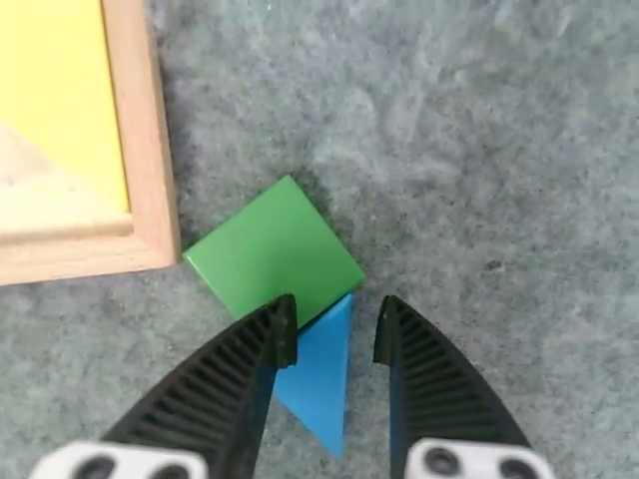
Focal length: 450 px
Identify the one closer to the camera: the point at [464, 401] or the green square at pixel [271, 248]. Answer in a sentence.
The point at [464, 401] sits closer.
If I'm looking through this camera, how far away is the point at [84, 246]? (in cm) Tell me briefly.
Maybe 11.6cm.
If I'm looking through this camera, how far away is the light blue triangle at pixel [319, 374]? (in cm) Tell me briefly.
Close to 12.5cm.
Estimate the true distance between the light blue triangle at pixel [319, 374] and the green square at pixel [271, 248]. (in cm) Answer in a sentence.
The distance is about 3.8cm.
Length of the straight line joining the point at [31, 298] and the point at [84, 246]? (in cm) Tell me briefly.
roughly 2.6cm
Range to the point at [564, 150]? (in cm) Tell me briefly.
13.2cm.
How far is the point at [487, 199] from where the picture was taken? (in cm) Answer in a sentence.
It's roughly 13.2cm from the lens.
Find the real distance, not the image one, between the point at [564, 150] and the point at [487, 199]. (in cm) Answer in a sentence.
I'd say 2.7cm.
